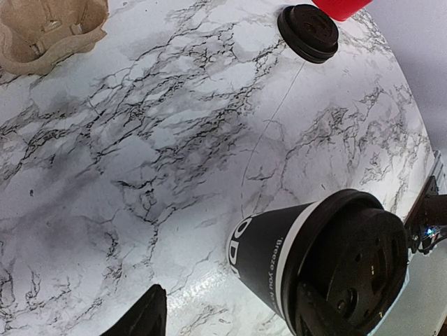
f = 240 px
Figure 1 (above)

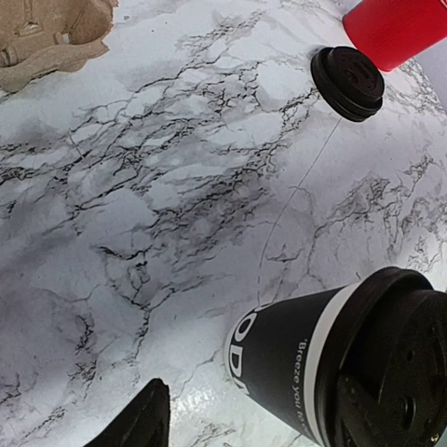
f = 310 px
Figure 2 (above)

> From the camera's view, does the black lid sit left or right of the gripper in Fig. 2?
Right
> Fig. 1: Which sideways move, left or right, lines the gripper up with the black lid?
Right
